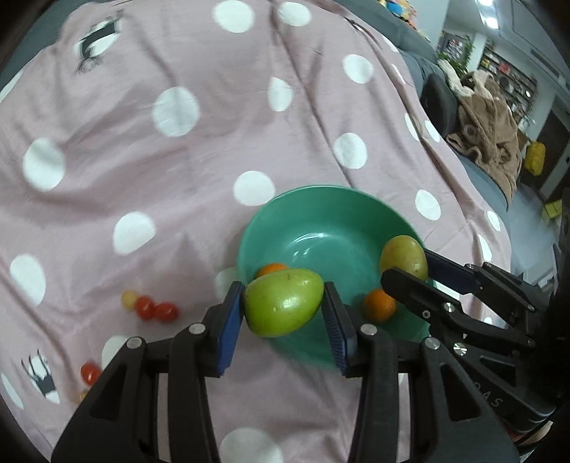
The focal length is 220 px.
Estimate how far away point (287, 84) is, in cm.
34.5
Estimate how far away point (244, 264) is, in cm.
19.3
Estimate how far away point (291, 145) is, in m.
0.382
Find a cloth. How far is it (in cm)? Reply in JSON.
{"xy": [149, 132], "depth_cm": 22.3}
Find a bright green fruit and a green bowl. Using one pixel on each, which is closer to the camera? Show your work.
Bright green fruit: at (281, 299), depth ≈ 9.5 cm
Green bowl: at (335, 232), depth ≈ 29.9 cm
Comparison: 9.5 < 29.9
Closer: bright green fruit
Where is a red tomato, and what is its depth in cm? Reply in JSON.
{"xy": [167, 312], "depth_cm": 20.7}
